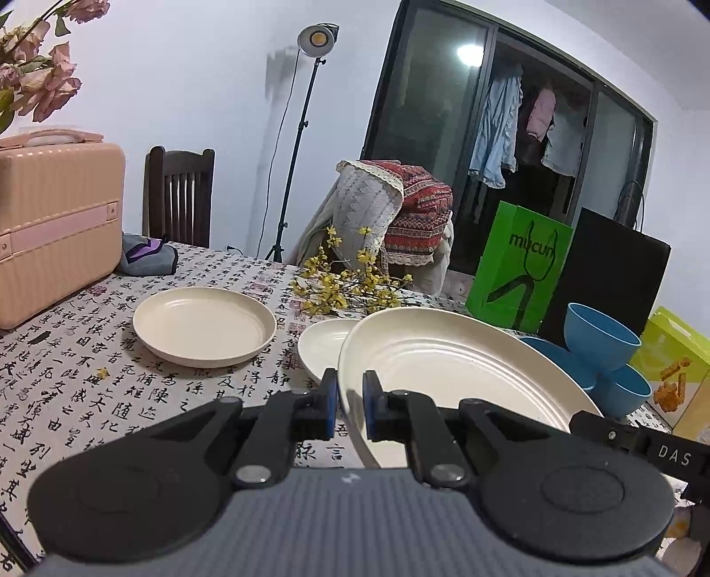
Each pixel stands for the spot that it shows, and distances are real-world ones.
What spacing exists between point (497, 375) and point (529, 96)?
3103 millimetres

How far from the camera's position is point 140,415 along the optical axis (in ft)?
0.874

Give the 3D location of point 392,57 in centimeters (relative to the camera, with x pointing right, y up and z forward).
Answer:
(26.2, 154.6, 174.0)

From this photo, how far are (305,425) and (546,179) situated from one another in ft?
11.575

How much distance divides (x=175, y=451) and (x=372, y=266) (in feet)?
1.896

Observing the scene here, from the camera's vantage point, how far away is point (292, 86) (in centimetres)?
159.7

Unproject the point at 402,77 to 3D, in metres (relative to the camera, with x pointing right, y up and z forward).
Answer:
(0.328, 1.427, 1.815)

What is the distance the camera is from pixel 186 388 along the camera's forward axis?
32.4 centimetres

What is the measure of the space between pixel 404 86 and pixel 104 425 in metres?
2.270

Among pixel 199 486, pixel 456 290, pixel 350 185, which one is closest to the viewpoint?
pixel 199 486

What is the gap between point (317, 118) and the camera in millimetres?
1720

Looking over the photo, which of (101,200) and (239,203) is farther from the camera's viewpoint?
(239,203)

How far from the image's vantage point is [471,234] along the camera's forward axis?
128.72 inches

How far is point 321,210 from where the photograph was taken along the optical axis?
53.82 inches

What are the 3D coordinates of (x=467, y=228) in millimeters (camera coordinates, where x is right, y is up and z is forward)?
(1180, 690, 3221)

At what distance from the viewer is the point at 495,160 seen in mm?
2454

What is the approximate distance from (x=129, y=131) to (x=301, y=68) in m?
1.304

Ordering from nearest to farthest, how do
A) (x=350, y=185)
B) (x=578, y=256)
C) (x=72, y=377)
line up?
(x=72, y=377) < (x=578, y=256) < (x=350, y=185)

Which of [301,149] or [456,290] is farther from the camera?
[456,290]

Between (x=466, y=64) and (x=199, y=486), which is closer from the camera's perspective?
(x=199, y=486)

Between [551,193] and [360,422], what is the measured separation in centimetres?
355.6

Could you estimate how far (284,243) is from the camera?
6.365 ft

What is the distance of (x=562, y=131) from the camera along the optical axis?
2.415 metres
